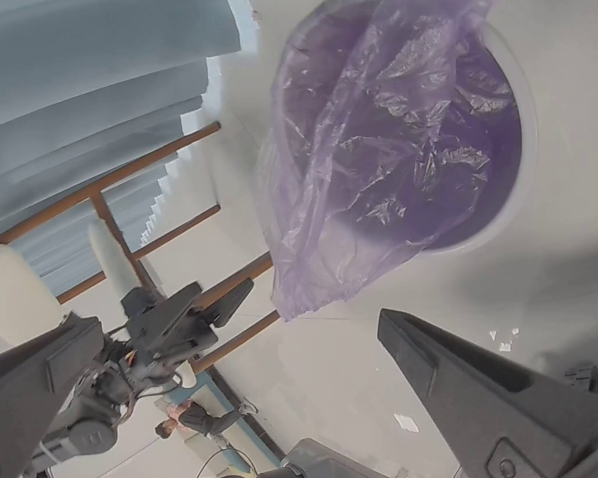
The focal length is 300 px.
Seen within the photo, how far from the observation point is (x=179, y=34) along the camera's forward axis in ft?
1.369

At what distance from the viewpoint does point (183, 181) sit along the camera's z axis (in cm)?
114.2

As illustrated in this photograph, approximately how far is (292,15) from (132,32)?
281 millimetres

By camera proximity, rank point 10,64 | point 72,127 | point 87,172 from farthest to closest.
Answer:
1. point 87,172
2. point 72,127
3. point 10,64

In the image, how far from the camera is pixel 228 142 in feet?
2.595

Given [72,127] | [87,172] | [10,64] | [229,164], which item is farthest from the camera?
[229,164]

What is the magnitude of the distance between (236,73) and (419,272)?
0.593 metres

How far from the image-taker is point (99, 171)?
2.258ft

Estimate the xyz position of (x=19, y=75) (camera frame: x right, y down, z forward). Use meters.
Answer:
(-0.392, -0.217, 0.267)

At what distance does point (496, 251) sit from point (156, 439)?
406.8cm

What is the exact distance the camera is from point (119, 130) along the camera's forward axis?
1.869 ft

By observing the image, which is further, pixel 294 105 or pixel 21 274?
pixel 21 274

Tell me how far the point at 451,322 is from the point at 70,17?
2.899ft

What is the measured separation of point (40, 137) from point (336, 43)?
561mm

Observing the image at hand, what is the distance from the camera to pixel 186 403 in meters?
2.948

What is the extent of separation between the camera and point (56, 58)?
295mm

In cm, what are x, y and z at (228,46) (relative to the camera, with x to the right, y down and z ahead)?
(-13.0, -37.4, 49.7)

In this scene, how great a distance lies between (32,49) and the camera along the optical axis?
0.869ft

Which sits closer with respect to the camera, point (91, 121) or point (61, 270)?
point (91, 121)

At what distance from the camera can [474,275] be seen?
1.686 feet

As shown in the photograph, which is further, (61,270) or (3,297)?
(61,270)

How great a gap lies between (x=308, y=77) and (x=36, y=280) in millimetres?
760

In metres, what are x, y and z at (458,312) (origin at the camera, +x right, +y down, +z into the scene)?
(0.319, 0.154, 0.582)
